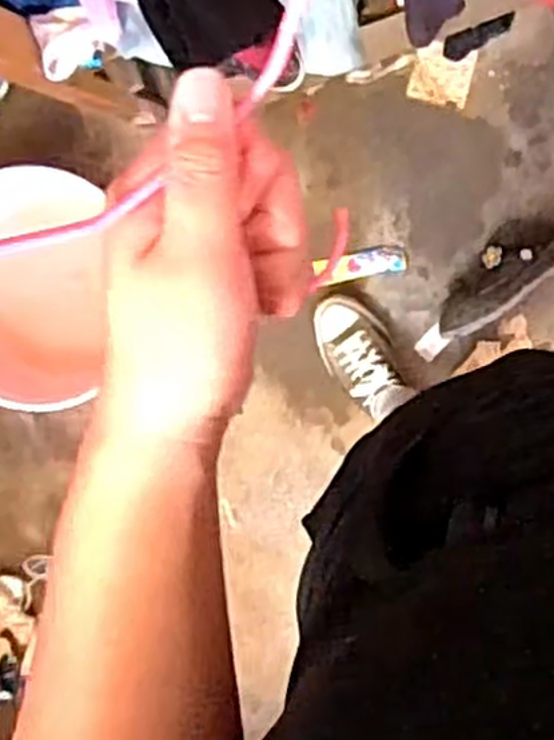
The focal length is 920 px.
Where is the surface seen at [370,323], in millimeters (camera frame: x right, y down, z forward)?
(148, -73, 1422)

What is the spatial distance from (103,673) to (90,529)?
0.059m

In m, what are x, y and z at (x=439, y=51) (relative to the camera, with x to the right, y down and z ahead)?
(0.249, -0.485, 1.364)

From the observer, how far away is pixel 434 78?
4.513 ft

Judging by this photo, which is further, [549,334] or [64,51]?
[549,334]

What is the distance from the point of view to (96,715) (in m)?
0.382

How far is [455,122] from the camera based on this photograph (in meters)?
1.387

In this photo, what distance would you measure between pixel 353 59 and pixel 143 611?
0.721 metres

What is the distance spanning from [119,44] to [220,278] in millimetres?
738

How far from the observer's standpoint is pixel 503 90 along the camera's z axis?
1.352m

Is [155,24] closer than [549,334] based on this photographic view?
Yes

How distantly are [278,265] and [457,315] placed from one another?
1030mm

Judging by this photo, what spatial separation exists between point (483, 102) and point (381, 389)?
1.529ft

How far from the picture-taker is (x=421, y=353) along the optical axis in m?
1.437

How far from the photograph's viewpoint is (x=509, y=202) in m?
1.386

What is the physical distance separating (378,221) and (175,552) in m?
1.123

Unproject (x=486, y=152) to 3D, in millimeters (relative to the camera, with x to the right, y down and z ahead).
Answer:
(325, -337, 1383)

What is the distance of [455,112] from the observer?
4.533ft

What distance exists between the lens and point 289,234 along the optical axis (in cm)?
35.6

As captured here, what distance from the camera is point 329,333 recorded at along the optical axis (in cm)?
144.0
